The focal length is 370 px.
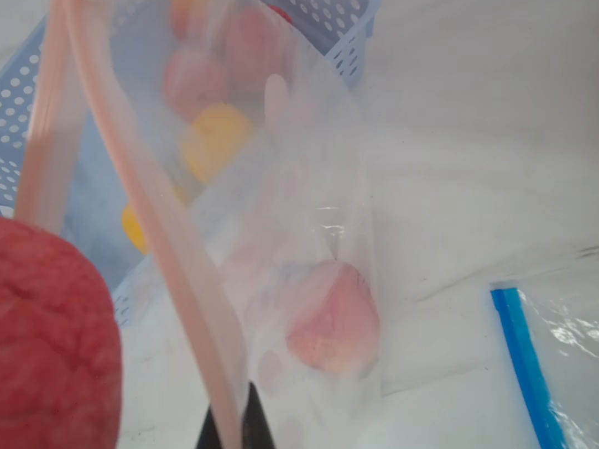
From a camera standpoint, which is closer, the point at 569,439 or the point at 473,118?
the point at 569,439

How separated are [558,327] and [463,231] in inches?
3.02

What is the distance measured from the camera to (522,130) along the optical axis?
0.994 feet

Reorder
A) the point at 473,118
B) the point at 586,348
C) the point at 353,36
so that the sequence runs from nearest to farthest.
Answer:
1. the point at 353,36
2. the point at 586,348
3. the point at 473,118

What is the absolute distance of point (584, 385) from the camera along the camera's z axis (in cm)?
27.5

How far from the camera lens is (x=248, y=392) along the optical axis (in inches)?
3.57

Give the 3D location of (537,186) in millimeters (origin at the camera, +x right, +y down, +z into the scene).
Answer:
(163, -27, 296)

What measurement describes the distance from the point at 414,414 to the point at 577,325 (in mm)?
116

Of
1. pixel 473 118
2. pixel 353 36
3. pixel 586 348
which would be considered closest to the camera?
pixel 353 36

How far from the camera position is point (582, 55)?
11.98 inches

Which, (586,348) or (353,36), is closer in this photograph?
(353,36)

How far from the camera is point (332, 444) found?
288 mm

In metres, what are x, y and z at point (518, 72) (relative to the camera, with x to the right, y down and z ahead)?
(0.162, -0.109, 0.310)

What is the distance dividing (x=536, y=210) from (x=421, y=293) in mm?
94

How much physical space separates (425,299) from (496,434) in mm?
86

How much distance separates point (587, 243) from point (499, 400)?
0.113m

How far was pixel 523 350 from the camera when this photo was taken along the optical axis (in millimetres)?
281

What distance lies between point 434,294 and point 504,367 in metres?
0.057

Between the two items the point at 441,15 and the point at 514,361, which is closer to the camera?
the point at 514,361

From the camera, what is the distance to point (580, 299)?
28.2 cm

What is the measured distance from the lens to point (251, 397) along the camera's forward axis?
0.089 meters

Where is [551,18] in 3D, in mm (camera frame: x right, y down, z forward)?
(187, -147, 312)

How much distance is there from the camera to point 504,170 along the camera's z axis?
0.987ft
